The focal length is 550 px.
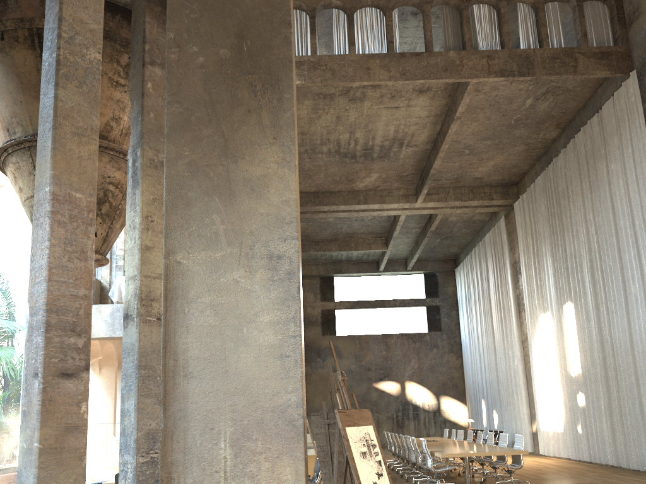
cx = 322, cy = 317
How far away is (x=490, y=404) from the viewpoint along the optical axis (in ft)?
75.9

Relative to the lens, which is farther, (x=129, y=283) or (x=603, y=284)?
(x=603, y=284)

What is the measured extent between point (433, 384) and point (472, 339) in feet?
11.9

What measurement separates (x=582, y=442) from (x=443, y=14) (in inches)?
455

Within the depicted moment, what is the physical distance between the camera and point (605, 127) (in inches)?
525

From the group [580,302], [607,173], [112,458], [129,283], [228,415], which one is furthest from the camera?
[112,458]

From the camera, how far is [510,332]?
2039 centimetres

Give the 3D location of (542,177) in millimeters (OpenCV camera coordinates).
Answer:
(6752, -4288, 17027)

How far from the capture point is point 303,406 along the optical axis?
4.24 meters

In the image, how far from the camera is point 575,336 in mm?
15262

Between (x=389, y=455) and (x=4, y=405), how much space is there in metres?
36.5

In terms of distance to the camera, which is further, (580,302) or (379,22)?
(580,302)

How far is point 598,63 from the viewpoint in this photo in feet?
40.7

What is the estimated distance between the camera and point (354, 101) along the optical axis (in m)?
14.0

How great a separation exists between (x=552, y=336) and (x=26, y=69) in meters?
15.1

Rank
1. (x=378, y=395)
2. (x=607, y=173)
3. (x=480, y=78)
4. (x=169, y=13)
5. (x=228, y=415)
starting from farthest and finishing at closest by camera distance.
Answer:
(x=378, y=395)
(x=607, y=173)
(x=480, y=78)
(x=169, y=13)
(x=228, y=415)

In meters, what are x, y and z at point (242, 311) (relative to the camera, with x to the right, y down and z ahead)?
(-0.63, -0.04, 4.36)

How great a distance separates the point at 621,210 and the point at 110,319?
11.7 metres

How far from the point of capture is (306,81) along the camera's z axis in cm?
1229

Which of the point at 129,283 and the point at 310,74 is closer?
the point at 129,283

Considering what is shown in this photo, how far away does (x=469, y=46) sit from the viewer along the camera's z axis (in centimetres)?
1247

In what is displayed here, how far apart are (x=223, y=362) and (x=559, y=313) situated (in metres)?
14.2

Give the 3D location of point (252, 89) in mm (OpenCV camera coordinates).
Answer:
(-598, -1939, 4715)
